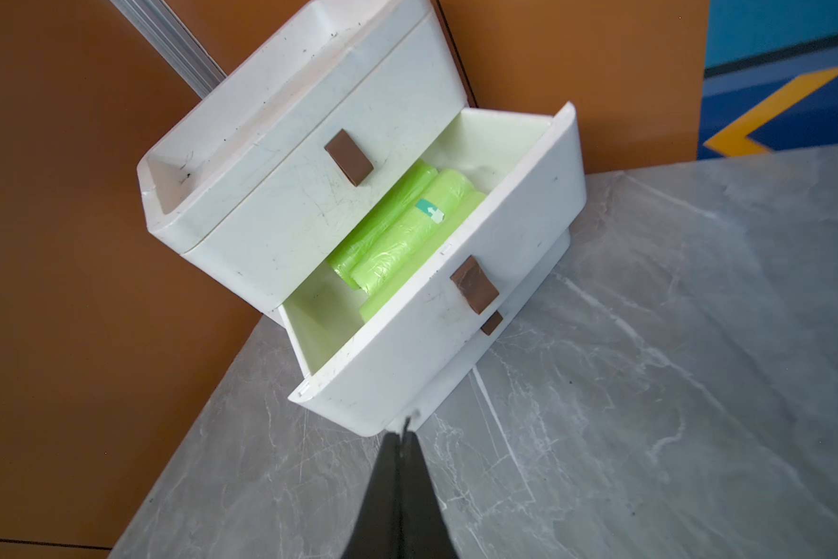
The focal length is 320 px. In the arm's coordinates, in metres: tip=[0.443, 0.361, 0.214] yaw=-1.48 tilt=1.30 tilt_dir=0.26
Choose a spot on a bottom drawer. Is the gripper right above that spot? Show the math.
Bottom drawer: pixel (368, 365)
Spot straight below the gripper: (552, 543)
Gap right in the image: about -0.063 m
Gap up in the image: about 0.073 m
Image right, in the arm's axes = (cos(yaw), sin(yaw)) = (cos(-1.48), sin(-1.48)) = (0.091, -0.996)
Image up, in the arm's axes = (-sin(yaw), cos(yaw)) = (0.996, 0.091)
Move = gap right * image right + gap up * image up = -0.063 * (0.091, -0.996) + 0.073 * (0.996, 0.091) = (0.067, 0.069) m
Target = tip + move = (0.443, 0.361) + (0.067, 0.069) = (0.510, 0.430) m
Length of the move = sqrt(0.067^2 + 0.069^2) = 0.096 m
Lined up (within 0.02 m)? 0.096 >= 0.02, so no
